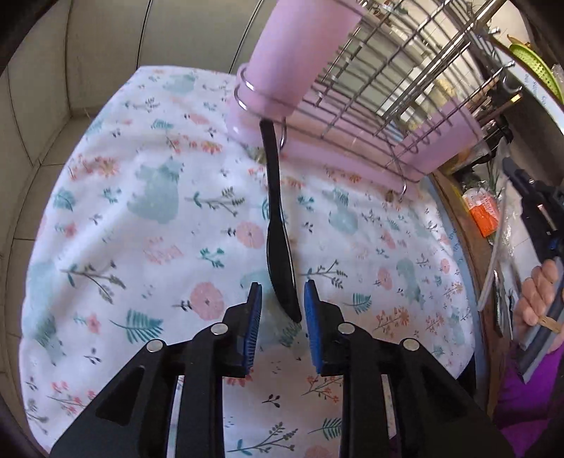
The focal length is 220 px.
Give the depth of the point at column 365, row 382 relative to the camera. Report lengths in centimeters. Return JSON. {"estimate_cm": 4.9}
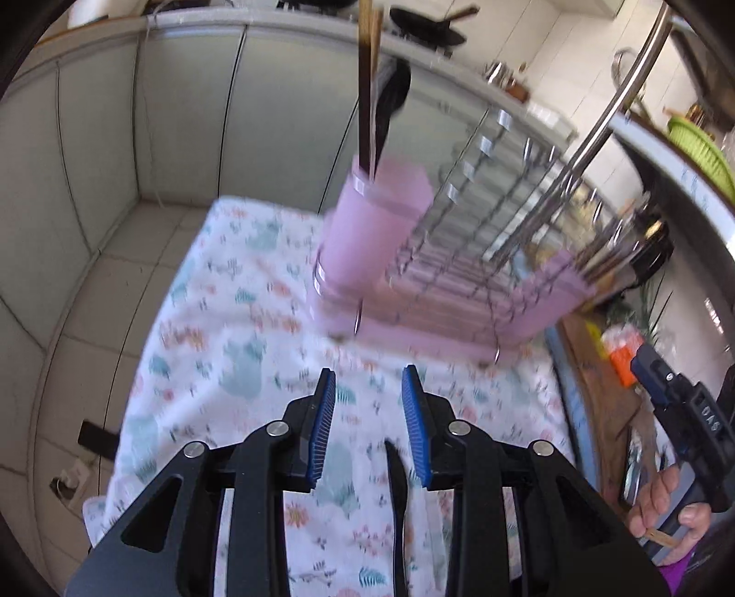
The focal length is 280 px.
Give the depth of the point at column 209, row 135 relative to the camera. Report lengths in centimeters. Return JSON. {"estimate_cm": 69.2}
